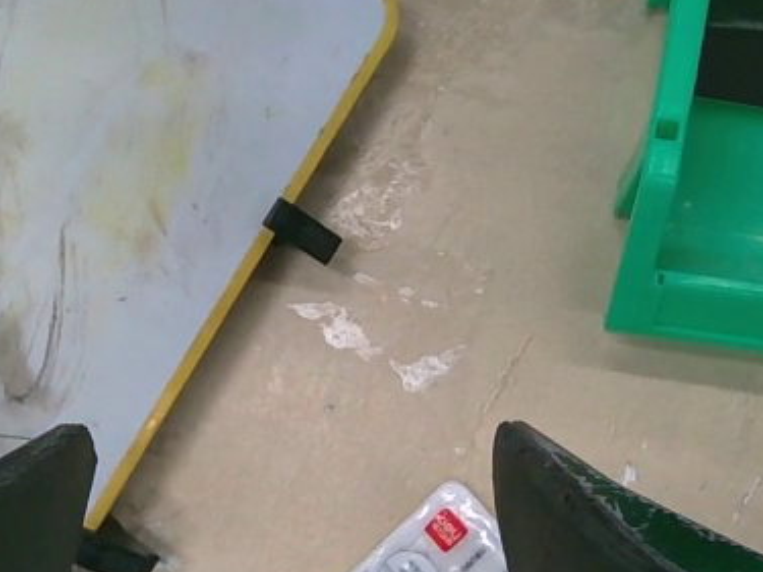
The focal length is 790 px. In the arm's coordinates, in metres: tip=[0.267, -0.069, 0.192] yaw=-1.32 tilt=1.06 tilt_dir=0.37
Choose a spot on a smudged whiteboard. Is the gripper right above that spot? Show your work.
Smudged whiteboard: at (9, 66)
Where the gripper would land: (395, 462)
Error right in the picture ≈ -0.123 m
Error up in the picture ≈ 0.135 m
Picture right, in the arm's axes = (cos(yaw), sin(yaw)) = (cos(-1.32), sin(-1.32)) = (0.248, -0.969)
Picture up, in the arm's axes = (-sin(yaw), cos(yaw)) = (0.969, 0.248)
Move = error right × picture right + error up × picture up = -0.123 × (0.248, -0.969) + 0.135 × (0.969, 0.248) = (0.100, 0.153) m
Goal = tip + move = (0.267, -0.069) + (0.100, 0.153) = (0.367, 0.084) m
Length of the move = √(0.100² + 0.153²) = 0.183 m
Lined up (within 0.02 m)? 0.183 ≥ 0.02, so no
